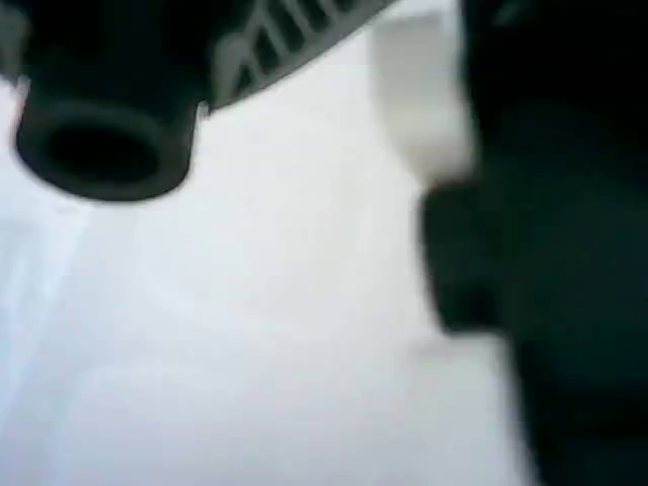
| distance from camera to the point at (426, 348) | 262 mm. |
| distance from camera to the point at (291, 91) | 253 mm. |
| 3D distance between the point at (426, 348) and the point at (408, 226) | 71 mm. |
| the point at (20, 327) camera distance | 253 mm. |
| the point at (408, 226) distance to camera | 259 mm. |
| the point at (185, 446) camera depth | 261 mm. |
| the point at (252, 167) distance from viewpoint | 254 mm. |
